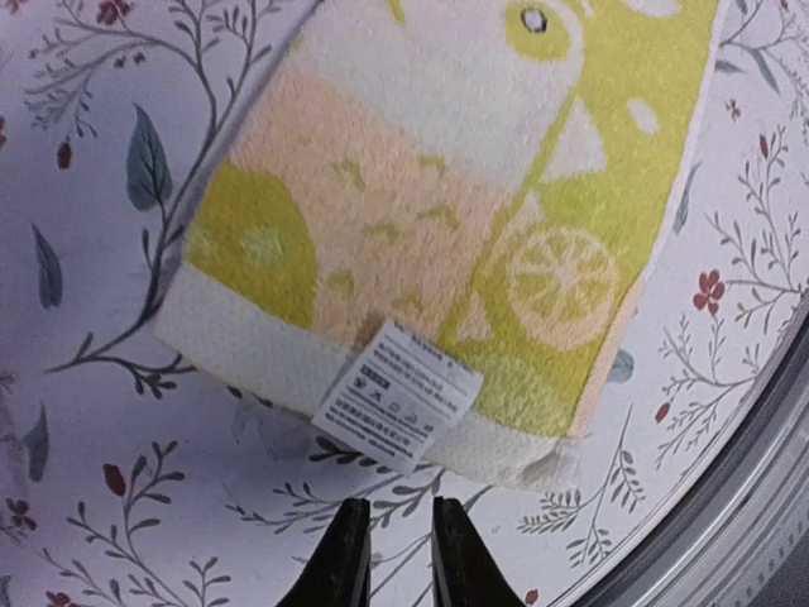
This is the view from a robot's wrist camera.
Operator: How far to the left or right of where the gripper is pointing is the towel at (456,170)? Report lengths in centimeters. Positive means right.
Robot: +1.4
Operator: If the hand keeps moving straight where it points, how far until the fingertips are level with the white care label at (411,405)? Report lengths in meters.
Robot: 0.027
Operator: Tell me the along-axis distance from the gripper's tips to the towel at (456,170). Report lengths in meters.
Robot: 0.052
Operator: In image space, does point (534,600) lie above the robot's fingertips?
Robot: no
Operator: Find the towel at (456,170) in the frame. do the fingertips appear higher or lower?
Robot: lower
